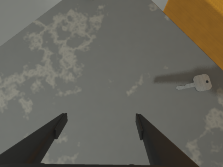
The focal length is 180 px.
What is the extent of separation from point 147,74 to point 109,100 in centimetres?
6.8

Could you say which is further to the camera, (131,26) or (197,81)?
(131,26)

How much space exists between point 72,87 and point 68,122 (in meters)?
0.05

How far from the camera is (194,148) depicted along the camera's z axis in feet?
0.81

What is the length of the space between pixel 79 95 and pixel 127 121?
0.253 ft

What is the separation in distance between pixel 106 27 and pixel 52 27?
84 mm

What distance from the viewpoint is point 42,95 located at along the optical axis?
0.27 m

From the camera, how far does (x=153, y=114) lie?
25.7 cm

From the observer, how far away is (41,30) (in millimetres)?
285

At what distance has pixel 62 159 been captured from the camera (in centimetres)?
24.8

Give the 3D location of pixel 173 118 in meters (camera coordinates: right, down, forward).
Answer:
(0.086, 0.049, 0.255)

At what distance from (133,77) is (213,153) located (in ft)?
0.49

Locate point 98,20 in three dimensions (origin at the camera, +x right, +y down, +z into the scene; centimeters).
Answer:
(-2.1, -9.9, 28.6)

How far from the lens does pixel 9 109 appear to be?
0.26 meters

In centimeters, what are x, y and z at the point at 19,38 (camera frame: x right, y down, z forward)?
(-14.3, -7.1, 28.3)

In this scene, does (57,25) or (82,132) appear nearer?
(82,132)

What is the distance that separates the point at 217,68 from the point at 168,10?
21.96 inches

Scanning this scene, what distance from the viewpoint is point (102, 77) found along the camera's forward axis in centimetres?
26.9

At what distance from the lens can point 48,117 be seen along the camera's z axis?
0.849 feet

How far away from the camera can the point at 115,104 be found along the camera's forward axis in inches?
10.26
